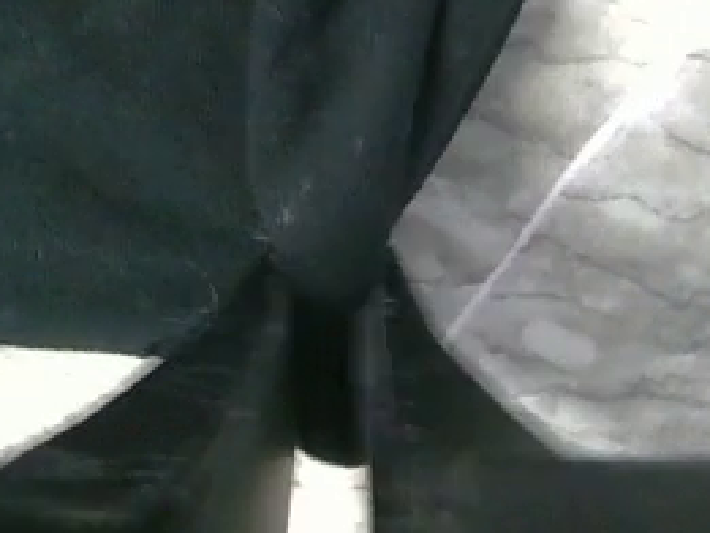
camera range to point 692,110: 4.8 inches
distance camera to point 186,175: 6.0 inches
which farther point 140,363 vs point 689,324: point 140,363
depth of point 635,110: 4.9 inches
true distance point 186,175 to point 537,357: 2.2 inches
